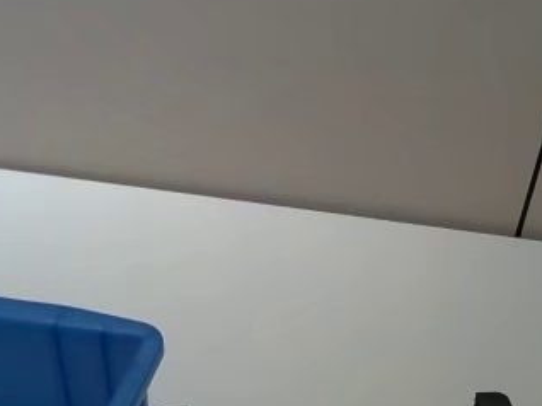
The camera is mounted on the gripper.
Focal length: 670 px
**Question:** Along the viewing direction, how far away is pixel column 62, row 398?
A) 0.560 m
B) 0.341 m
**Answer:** B)

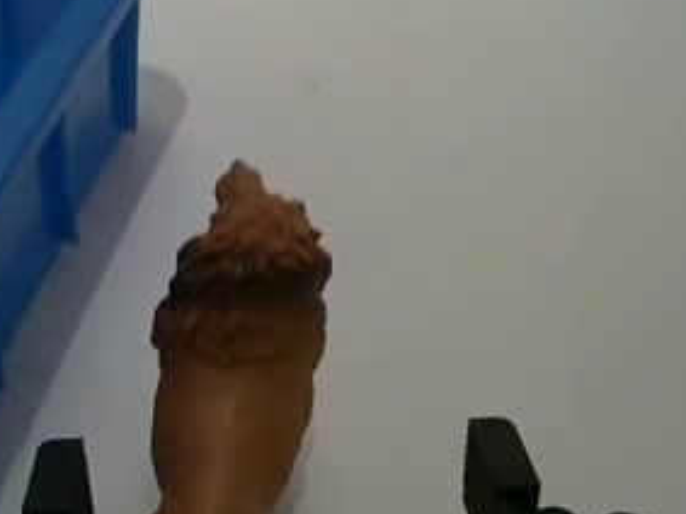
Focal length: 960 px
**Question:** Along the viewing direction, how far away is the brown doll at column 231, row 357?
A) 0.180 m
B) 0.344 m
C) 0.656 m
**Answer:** A)

